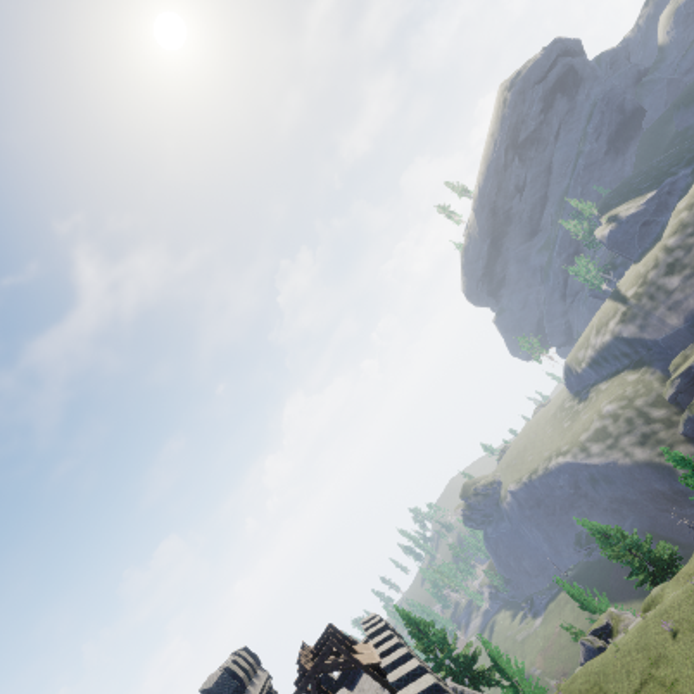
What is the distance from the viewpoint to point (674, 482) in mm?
82131

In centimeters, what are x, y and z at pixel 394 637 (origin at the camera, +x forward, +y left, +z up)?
(2656, -217, -1452)

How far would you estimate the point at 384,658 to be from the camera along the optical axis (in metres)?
23.6

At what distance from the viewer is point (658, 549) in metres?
49.6

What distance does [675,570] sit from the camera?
48.5 meters

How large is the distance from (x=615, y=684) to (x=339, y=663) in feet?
70.7

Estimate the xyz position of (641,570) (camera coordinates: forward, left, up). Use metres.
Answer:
(49.28, -24.74, -19.56)

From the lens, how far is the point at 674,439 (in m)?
85.2

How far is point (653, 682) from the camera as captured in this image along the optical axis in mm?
32106

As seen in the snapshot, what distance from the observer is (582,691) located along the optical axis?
121 feet

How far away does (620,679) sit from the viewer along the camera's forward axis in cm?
3438

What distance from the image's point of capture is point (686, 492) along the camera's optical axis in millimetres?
81275

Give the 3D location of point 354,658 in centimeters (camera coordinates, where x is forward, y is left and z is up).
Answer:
(2284, -20, -1354)
